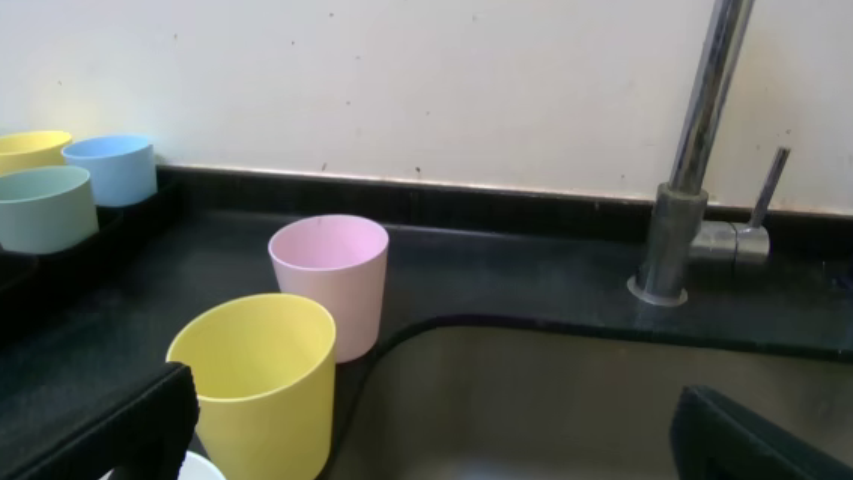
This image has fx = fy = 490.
Give the distance from the end effector fingertips to the tap. Roughly is fine.
Right now, the tap is 325 mm from the gripper tips.
Would moving the gripper 120 mm in its pointing direction leave it still before the black tray at (17, 288)?
yes
fingers to the pink cup at (327, 250) how far
Roughly is fine.
The pink cup at (327, 250) lies roughly 254 mm from the fingertips.
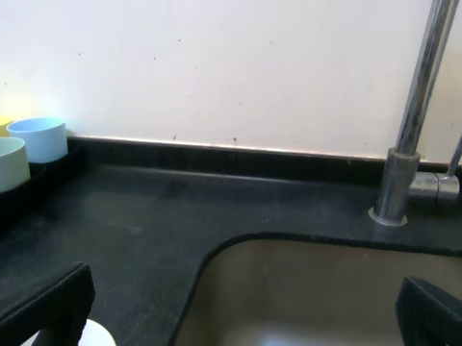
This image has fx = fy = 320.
Give the distance from the end effector fingertips to the faucet. Roughly is fine.
Right now, the faucet is 326 mm from the gripper tips.
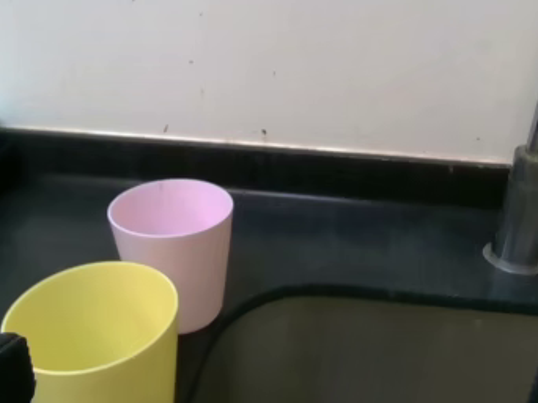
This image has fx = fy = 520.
Give the distance from the end effector fingertips to the pink cup. Roughly is fine.
Right now, the pink cup is 254 mm from the gripper tips.
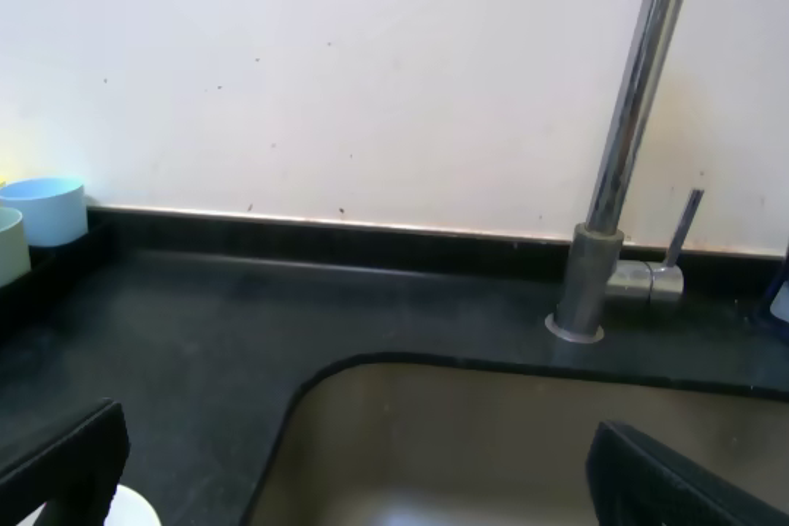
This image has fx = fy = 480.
Give the distance from the end effector fingertips to the faucet. Roughly is fine.
Right now, the faucet is 324 mm from the gripper tips.
